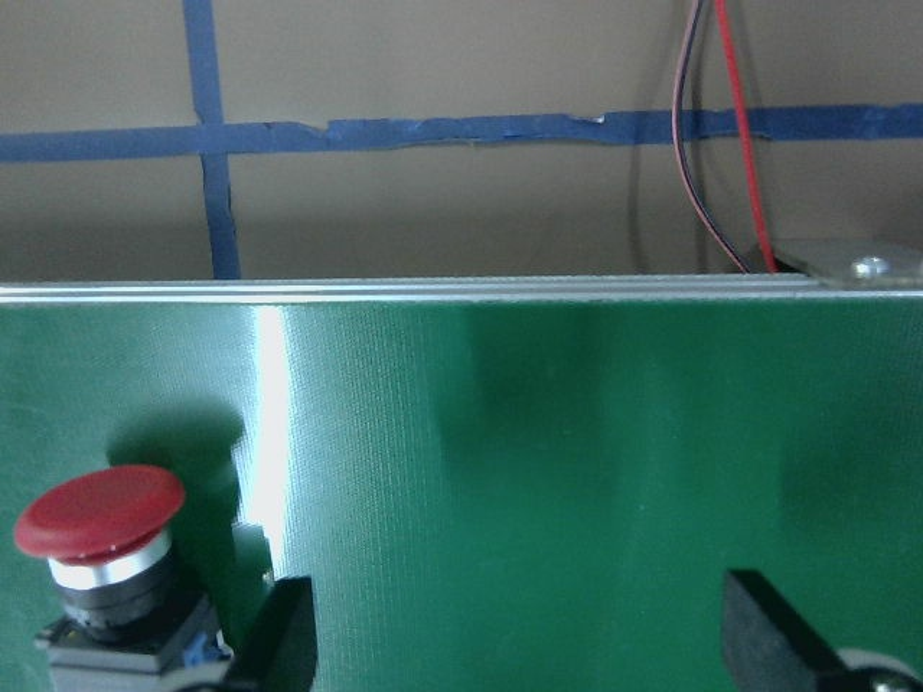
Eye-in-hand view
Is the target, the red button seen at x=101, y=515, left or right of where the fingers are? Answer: left
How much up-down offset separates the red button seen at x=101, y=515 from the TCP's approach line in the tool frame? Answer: 1.5 cm up
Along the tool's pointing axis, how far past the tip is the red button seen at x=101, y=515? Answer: 0.7 cm
